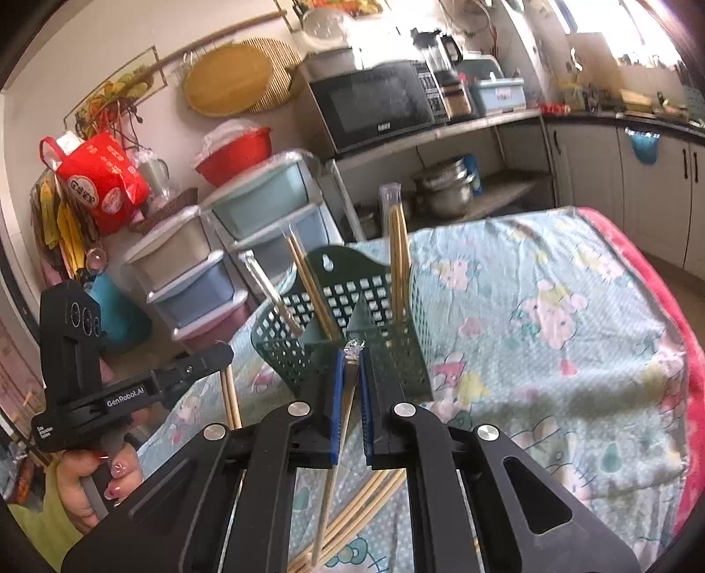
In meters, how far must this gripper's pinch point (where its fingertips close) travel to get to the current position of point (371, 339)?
0.104

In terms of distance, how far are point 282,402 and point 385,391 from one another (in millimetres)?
284

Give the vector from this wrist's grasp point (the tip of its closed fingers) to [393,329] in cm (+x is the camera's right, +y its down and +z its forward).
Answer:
(3.5, -0.4, 9.1)

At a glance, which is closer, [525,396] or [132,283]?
[525,396]

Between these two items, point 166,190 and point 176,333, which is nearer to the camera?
point 166,190

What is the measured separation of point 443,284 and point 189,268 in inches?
30.03

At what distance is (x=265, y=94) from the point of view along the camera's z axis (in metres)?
0.853

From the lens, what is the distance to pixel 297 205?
0.805 meters

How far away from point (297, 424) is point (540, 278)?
1.287 ft

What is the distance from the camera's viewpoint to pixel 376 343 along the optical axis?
9.16 inches

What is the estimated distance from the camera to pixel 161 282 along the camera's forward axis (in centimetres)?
75.2

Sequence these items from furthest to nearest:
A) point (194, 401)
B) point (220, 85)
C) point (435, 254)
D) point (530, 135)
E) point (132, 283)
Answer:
point (530, 135) → point (132, 283) → point (220, 85) → point (435, 254) → point (194, 401)

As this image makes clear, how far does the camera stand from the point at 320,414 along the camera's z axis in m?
0.077

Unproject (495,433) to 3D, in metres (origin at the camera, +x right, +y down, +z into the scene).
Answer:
(0.042, 0.042, 0.063)

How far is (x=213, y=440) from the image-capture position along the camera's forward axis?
60 mm

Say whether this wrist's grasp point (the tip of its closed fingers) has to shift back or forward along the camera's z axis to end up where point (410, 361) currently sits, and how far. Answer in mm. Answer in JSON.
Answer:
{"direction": "forward", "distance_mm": 107}

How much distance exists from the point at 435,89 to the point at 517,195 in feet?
1.923

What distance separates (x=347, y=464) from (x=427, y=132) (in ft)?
3.059

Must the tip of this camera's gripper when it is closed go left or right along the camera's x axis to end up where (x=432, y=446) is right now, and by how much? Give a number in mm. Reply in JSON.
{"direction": "right", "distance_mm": 21}

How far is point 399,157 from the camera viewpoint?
3.780 feet

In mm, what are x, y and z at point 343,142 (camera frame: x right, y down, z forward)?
(-21, -447, 734)

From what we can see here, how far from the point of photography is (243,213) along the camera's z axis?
0.747 m

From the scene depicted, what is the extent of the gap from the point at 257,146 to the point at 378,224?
578mm

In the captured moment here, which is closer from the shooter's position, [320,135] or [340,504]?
[340,504]

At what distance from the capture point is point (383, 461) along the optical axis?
6.4 cm

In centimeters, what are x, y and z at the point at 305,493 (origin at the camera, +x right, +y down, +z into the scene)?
(-4.4, 20.0, 20.8)

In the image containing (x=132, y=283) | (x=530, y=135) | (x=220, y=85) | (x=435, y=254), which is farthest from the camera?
(x=530, y=135)
